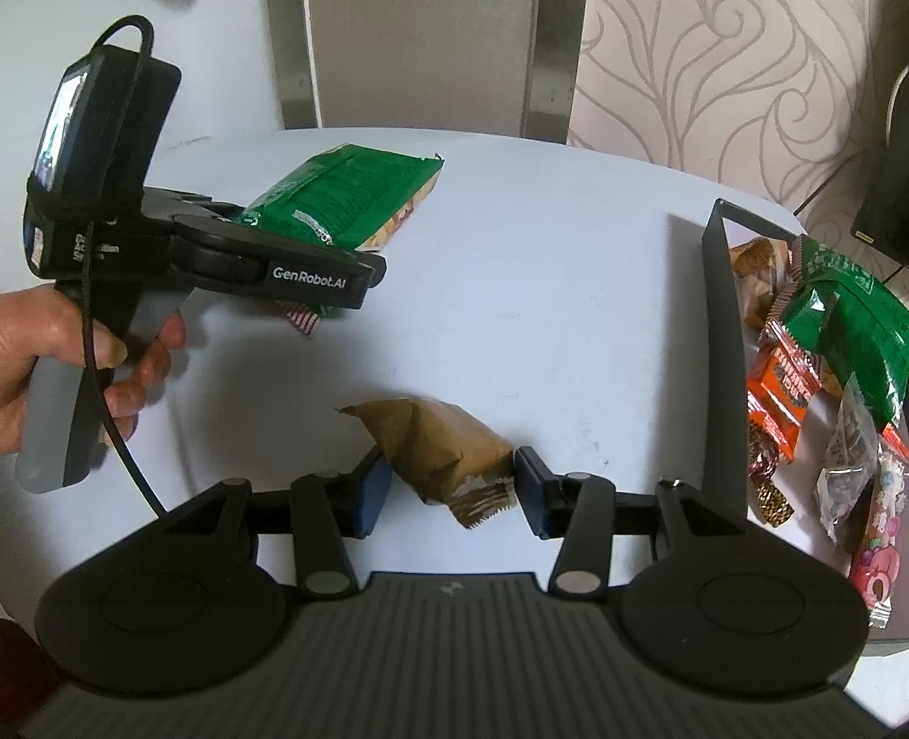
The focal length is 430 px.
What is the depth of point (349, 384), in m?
0.205
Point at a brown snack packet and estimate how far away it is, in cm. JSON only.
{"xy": [455, 463], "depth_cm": 11.7}
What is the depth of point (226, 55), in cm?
46.7
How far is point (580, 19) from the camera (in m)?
0.336
